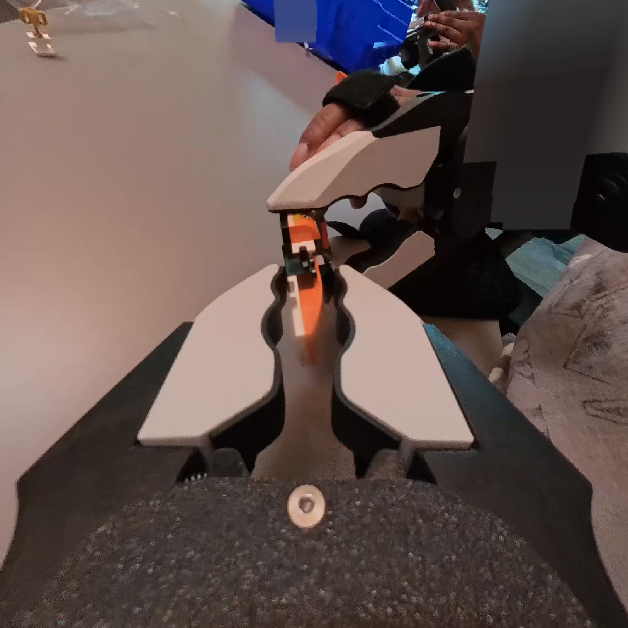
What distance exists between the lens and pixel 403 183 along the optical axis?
0.505ft

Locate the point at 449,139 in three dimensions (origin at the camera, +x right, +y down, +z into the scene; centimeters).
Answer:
(6.9, -9.0, 15.3)

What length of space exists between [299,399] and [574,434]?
0.569 feet

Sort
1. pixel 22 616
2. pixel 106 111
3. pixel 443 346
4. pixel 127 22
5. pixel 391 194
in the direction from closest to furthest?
1. pixel 22 616
2. pixel 443 346
3. pixel 391 194
4. pixel 106 111
5. pixel 127 22

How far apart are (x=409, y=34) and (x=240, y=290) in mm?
827

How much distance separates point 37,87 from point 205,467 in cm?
36.9

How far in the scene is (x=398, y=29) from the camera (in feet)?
1.968

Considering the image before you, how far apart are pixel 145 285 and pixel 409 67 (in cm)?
78.7

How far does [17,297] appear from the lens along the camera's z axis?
0.177m

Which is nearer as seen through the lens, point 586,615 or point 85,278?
point 586,615

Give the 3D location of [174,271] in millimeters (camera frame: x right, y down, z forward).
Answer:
(-100, -32, 220)

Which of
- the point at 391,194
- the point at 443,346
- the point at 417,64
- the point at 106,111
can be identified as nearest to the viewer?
the point at 443,346

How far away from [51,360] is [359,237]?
25.7 centimetres

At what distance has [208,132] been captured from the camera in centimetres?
31.0

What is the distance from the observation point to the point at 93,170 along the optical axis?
0.774 ft

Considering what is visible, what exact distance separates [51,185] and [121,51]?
0.747 feet

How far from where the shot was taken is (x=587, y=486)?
0.428 feet

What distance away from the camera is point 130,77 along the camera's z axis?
0.308 meters

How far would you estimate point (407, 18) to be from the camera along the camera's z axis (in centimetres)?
58.8

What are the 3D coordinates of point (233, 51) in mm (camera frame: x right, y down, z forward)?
(-117, -381, 421)

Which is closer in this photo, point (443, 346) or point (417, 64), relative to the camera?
point (443, 346)

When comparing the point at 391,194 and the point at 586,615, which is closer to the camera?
the point at 586,615

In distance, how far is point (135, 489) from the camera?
0.185ft
